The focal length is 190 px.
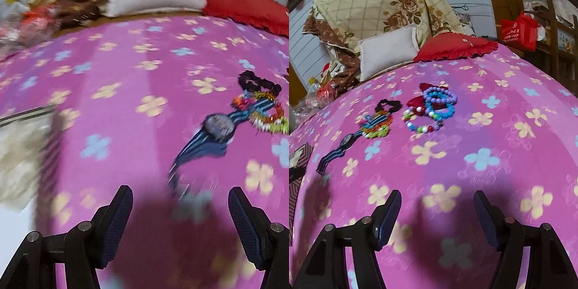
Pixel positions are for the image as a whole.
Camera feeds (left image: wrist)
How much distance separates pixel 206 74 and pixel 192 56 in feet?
0.222

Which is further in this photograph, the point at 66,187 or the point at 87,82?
the point at 87,82

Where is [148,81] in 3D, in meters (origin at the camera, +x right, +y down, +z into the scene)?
(0.004, -0.100, 0.292)

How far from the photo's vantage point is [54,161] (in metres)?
0.217

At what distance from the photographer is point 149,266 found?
14.8cm

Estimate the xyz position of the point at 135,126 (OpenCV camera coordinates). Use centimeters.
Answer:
(-1.2, -2.3, 24.1)

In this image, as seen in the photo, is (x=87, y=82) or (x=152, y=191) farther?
(x=87, y=82)

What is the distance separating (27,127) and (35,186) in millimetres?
98

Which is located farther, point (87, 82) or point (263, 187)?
point (87, 82)

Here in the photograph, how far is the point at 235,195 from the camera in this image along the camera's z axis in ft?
0.316

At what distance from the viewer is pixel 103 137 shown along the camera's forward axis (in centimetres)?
23.7

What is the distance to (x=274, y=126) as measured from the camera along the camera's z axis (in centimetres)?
20.8

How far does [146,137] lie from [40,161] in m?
0.130

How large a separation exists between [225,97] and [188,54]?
0.449ft

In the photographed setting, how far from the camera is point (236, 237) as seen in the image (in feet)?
0.493

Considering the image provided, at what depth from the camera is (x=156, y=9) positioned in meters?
0.609

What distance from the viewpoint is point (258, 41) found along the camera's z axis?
0.368m

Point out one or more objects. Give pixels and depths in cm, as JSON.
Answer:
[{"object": "striped watch", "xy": [217, 129], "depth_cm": 21.0}]
